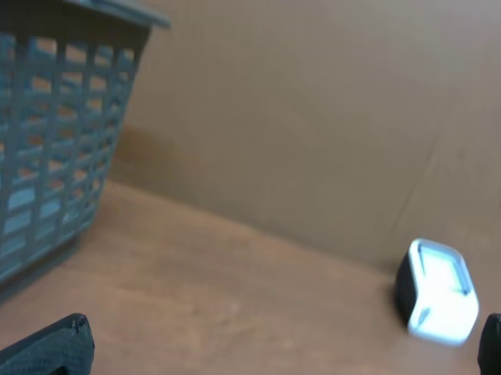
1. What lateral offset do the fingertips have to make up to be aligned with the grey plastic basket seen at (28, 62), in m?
0.167 m left, more or less.
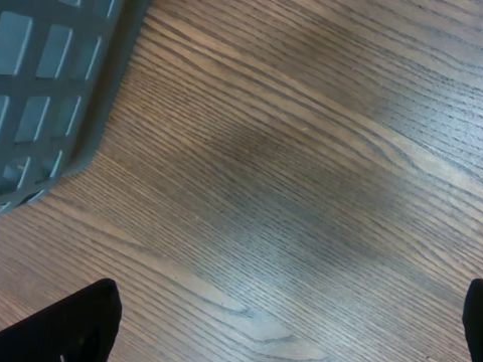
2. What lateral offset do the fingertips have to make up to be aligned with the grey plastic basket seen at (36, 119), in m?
0.137 m left, more or less.
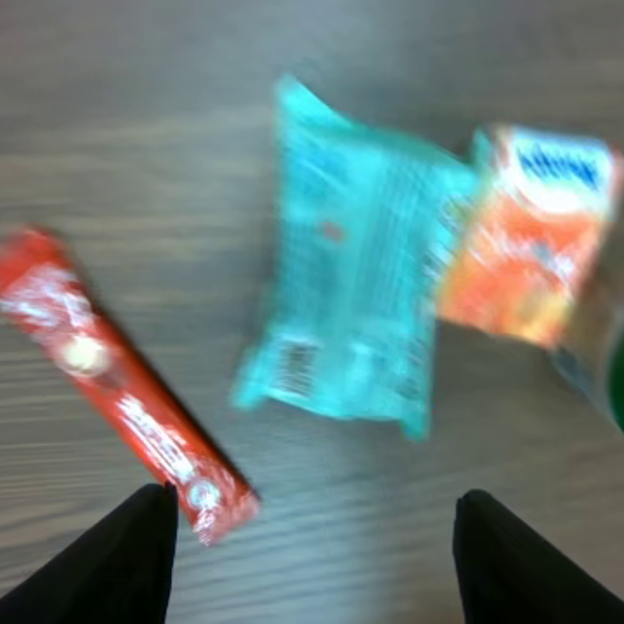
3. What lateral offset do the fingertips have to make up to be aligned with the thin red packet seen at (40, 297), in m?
0.116 m left, more or less.
